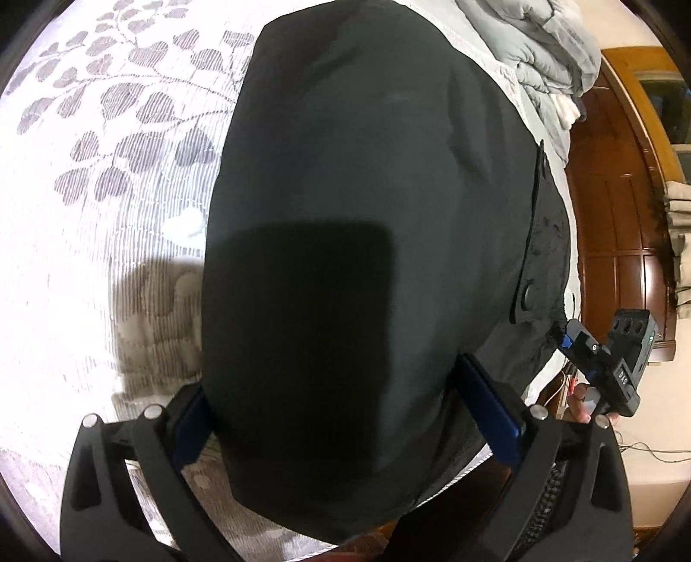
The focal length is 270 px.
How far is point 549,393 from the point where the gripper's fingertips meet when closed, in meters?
1.08

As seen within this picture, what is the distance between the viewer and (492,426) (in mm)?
71

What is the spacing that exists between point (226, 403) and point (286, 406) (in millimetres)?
22

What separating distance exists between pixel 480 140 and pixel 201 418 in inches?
5.93

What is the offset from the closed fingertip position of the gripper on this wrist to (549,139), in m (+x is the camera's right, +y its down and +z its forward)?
(0.767, -0.589, 0.547)

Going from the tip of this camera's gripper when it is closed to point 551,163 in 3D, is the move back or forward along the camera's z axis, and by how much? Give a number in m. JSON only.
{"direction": "forward", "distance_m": 0.472}

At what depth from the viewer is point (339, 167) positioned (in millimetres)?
75

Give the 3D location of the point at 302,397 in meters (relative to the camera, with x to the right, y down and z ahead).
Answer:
(-0.015, 0.036, 0.080)

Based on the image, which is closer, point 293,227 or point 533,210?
point 293,227

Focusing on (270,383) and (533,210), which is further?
(533,210)

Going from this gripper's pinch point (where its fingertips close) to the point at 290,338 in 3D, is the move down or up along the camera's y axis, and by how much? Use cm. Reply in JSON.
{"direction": "up", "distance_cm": 1.9}

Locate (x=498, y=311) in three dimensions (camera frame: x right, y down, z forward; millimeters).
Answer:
(77, 13, 121)

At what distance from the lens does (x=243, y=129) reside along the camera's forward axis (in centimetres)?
8.0

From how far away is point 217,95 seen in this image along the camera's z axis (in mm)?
108

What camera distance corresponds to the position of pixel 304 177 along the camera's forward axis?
2.95 inches

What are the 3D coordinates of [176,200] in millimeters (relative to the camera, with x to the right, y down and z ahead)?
(-78, -39, 99)

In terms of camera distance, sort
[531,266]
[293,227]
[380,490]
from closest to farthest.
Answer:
[293,227]
[380,490]
[531,266]

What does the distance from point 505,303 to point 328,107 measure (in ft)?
0.41

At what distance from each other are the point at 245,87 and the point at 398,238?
0.303 ft

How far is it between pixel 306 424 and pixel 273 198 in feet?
0.24

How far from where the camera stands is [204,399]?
0.08m

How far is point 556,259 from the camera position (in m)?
0.16

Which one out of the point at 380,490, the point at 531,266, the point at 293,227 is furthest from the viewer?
the point at 531,266

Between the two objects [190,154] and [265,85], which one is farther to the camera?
[190,154]

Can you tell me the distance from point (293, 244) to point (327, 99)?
0.05 m

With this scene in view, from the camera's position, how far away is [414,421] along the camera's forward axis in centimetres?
9.8

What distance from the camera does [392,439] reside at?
0.306 feet
